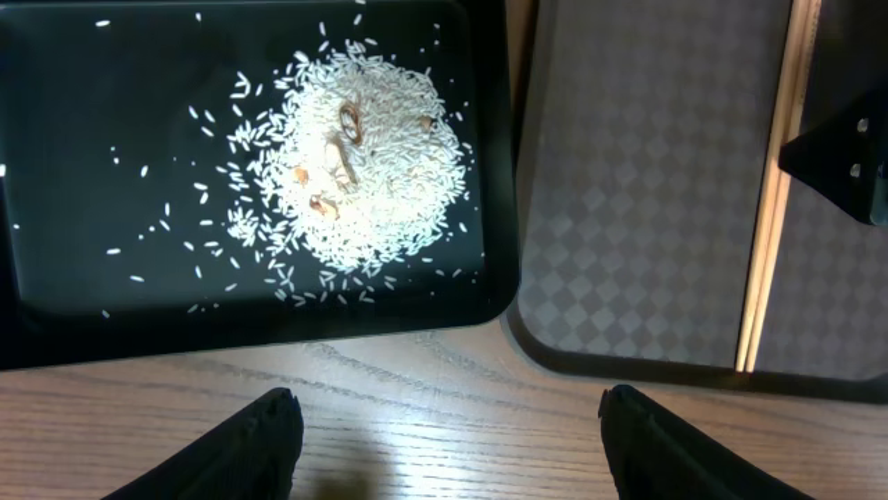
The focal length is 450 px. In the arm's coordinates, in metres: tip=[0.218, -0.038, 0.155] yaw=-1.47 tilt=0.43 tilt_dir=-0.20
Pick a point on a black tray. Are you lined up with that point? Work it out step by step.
Black tray: pixel (100, 85)
Going straight down, the gripper lands at: (406, 297)
Gap right in the image ≈ -0.162 m
Gap up in the image ≈ 0.114 m
Image right, in the arm's axes = (cos(yaw), sin(yaw)) = (cos(-1.47), sin(-1.47)) = (0.101, -0.995)
Image up, in the arm's axes = (-sin(yaw), cos(yaw)) = (0.995, 0.101)
Move = gap right × image right + gap up × image up = -0.162 × (0.101, -0.995) + 0.114 × (0.995, 0.101) = (0.097, 0.173) m
Target = tip + move = (0.218, -0.038) + (0.097, 0.173) = (0.315, 0.135) m
Length of the move = √(0.097² + 0.173²) = 0.198 m
Lined up (within 0.02 m)? 0.198 ≥ 0.02, so no
